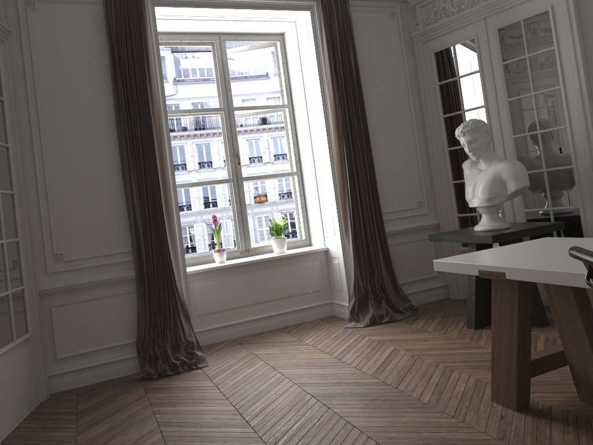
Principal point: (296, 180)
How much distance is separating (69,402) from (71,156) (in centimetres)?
181

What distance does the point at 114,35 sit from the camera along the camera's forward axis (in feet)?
13.6

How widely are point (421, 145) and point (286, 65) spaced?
5.51 feet

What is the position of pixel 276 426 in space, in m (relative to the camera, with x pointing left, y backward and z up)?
(0.11, -2.75, -1.32)

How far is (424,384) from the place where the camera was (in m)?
3.06

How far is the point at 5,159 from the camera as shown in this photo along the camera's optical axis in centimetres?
357

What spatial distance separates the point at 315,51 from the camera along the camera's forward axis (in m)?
4.97

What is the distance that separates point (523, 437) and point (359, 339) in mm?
1958

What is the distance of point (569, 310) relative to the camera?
101 inches

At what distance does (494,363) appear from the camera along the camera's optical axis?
2654 millimetres

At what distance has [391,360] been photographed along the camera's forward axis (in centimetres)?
356

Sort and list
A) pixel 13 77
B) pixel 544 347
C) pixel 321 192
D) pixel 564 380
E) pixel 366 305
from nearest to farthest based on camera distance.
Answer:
pixel 564 380 → pixel 544 347 → pixel 13 77 → pixel 366 305 → pixel 321 192

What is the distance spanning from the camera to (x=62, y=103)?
4057 millimetres

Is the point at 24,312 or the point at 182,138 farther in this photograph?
the point at 182,138

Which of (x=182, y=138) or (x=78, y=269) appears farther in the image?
(x=182, y=138)

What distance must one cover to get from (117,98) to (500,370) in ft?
11.0

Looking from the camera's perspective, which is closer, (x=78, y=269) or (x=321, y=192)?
(x=78, y=269)

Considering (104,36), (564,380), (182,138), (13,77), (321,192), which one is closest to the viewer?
(564,380)

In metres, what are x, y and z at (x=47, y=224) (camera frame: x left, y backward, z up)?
(1.92, -3.94, -0.34)

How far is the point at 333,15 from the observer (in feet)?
16.2

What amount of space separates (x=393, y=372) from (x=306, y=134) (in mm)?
2700

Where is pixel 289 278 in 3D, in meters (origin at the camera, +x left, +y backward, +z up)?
(0.07, -5.03, -0.96)

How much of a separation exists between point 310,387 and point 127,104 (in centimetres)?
260
